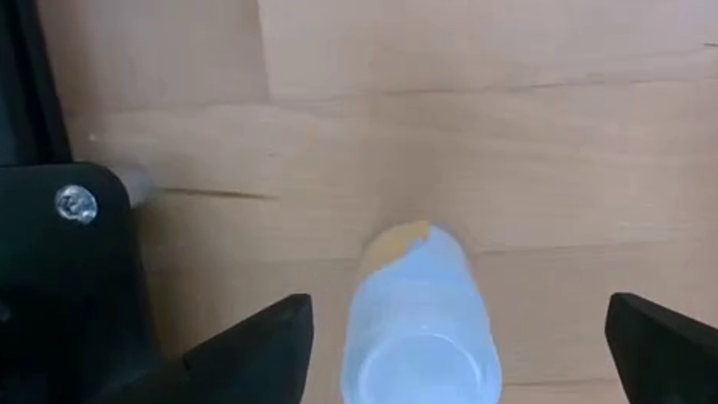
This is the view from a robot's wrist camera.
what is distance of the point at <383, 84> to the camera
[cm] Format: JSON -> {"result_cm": 14.2}
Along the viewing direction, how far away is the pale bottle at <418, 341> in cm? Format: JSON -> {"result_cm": 9.1}
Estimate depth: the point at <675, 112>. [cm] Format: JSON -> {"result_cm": 13.6}
